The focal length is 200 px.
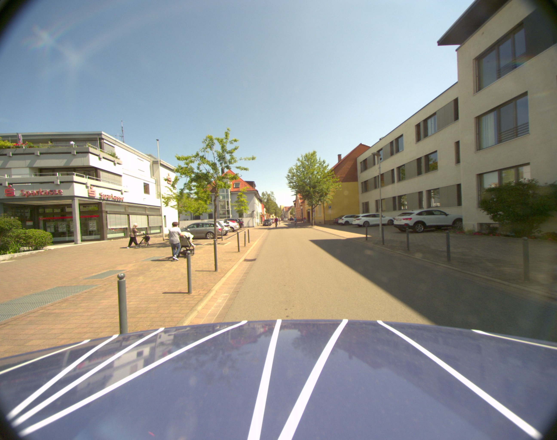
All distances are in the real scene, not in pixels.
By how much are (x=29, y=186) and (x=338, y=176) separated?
114 ft

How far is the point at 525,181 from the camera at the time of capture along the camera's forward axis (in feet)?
30.9

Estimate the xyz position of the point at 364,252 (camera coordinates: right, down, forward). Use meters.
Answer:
(3.80, 1.34, 8.70)

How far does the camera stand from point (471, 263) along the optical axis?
19.5ft

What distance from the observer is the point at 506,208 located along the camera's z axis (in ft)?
27.5

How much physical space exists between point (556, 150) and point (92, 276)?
17.9 metres

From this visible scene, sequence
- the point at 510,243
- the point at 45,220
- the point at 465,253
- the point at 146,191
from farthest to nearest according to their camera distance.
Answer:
the point at 146,191 → the point at 45,220 → the point at 510,243 → the point at 465,253

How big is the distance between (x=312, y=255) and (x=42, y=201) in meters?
19.1

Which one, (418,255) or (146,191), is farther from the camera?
(146,191)

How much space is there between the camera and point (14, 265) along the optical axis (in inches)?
345

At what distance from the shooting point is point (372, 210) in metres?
28.6

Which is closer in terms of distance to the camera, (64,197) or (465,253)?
(465,253)

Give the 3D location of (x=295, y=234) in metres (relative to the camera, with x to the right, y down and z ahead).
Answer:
(1.46, 1.15, 18.38)

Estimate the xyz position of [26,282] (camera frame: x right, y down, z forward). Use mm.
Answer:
(-7483, 1782, 5777)

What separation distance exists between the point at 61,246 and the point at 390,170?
105 ft

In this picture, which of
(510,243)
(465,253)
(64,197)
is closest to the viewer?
(465,253)

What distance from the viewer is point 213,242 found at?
49.5 ft

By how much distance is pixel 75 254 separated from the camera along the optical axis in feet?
35.8

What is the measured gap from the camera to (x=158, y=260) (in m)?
8.52

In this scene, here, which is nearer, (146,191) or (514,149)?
(514,149)

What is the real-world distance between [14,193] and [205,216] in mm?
26106

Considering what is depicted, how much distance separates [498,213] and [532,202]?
1.48 meters

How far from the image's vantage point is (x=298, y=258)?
8081 millimetres
